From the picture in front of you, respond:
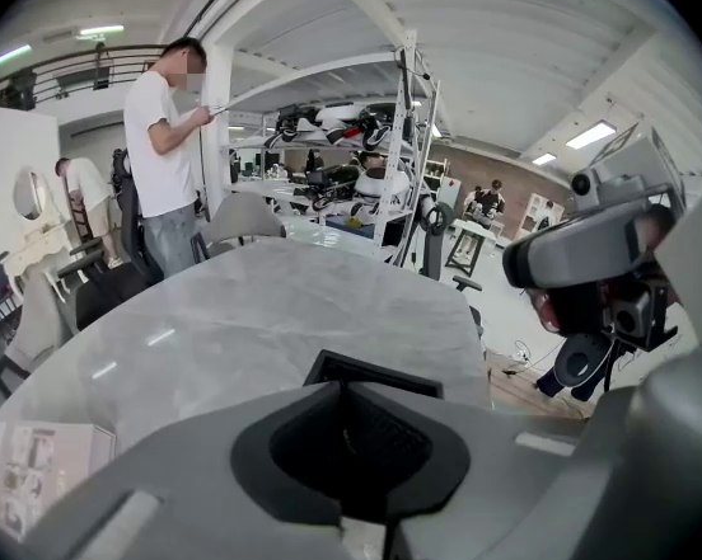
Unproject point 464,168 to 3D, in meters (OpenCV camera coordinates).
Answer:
(3.097, -3.068, 4.436)

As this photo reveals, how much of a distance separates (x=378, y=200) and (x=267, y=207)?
0.685 metres

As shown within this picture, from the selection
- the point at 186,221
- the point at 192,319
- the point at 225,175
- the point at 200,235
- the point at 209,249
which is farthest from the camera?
the point at 225,175

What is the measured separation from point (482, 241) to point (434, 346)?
3.359m

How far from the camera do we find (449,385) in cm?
24.2

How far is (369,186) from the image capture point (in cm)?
108.9

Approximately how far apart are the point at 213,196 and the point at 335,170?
164.9 centimetres

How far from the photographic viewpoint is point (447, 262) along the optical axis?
321.8 centimetres

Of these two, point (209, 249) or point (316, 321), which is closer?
point (316, 321)

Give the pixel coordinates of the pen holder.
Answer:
(382,371)

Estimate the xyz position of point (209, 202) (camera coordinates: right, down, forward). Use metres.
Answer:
(-1.694, -0.961, 1.908)

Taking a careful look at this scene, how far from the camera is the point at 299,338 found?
28.8cm

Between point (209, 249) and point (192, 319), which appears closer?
point (192, 319)

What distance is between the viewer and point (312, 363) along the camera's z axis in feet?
0.827

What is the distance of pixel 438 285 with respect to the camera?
0.494 meters

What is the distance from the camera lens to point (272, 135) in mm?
1148

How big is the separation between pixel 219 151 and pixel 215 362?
8.087 feet

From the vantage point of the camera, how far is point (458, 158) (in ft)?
14.465
